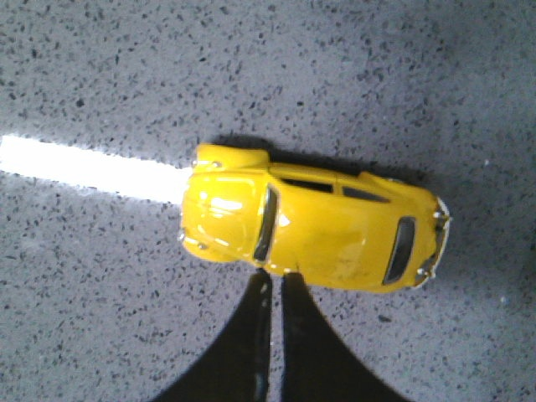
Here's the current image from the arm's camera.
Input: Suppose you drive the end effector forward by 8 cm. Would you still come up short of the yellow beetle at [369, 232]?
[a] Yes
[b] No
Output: b
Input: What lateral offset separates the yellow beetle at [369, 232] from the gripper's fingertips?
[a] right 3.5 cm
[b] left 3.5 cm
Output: a
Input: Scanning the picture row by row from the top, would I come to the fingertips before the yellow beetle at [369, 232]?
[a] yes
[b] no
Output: b
